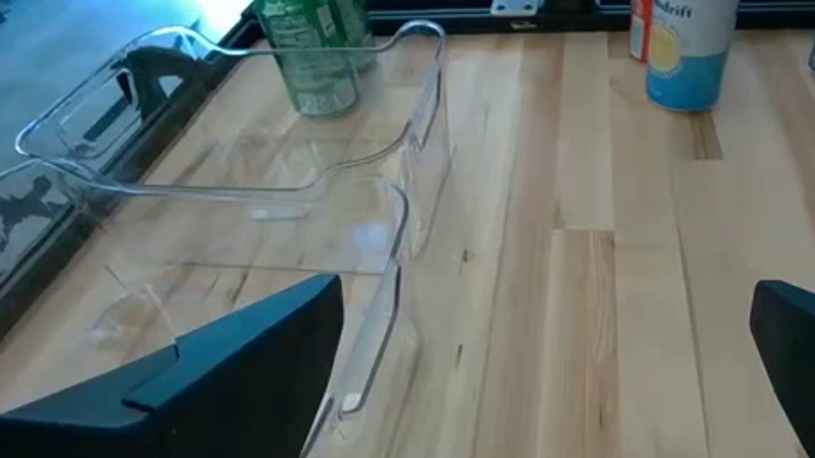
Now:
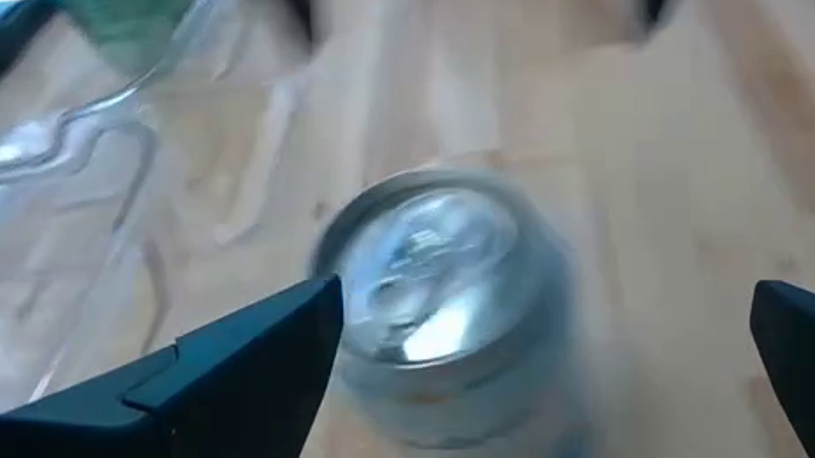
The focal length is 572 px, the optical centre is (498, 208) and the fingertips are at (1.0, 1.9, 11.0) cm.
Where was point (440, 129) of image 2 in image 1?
[564, 204]
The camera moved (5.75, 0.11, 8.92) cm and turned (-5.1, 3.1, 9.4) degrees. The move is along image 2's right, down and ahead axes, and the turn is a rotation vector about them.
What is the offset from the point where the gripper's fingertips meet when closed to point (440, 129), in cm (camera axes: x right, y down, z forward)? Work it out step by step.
Same point in image 1: (564, 204)
Lens distortion: small
Without the rotation = (564, 204) rotated by (5.1, -3.1, -9.4) degrees = (527, 145)
Parallax in x = 527 - 440 = 87 px
Pixels from centre = 527 - 498 = 29 px
Depth = (focal length · move right - pixels from centre · move ahead) / parallax = (572 · 5.75 - 29 · 8.92) / 87 = (3289 - 258.68) / 87 = 3030.32 / 87 = 34.8 cm
Right of the camera = (x - centre x) · depth / focal length = (440 - 498) · 34.8 / 572 = -3.5 cm
Down from the camera = (y - centre y) · depth / focal length = (129 - 208) · 34.8 / 572 = -4.8 cm
Offset = (right, down, depth) - fingertips = (-3.5, -4.8, 34.8) - (1.0, 1.9, 11.0) = (-4.5, -6.7, 23.8) cm
Would the fingertips close on that exact spot? no
